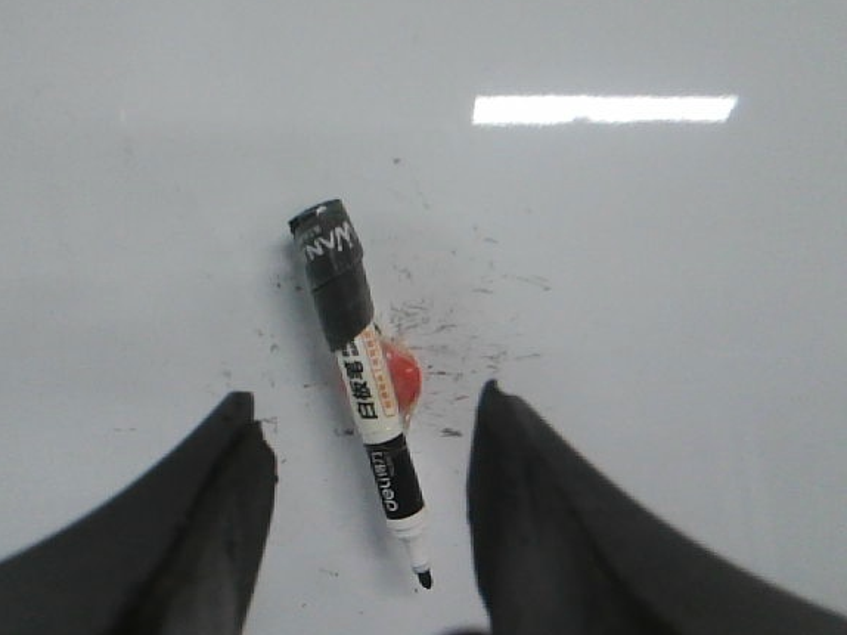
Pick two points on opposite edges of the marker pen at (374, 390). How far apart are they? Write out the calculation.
Actual size ~ 12.7 cm
Endpoints: (315, 205), (426, 549)
Size in the image = sqrt((426 - 315)**2 + (549 - 205)**2) = 361 px
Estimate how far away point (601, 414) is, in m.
0.267
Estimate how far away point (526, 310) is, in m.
0.260
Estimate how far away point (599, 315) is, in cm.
25.9
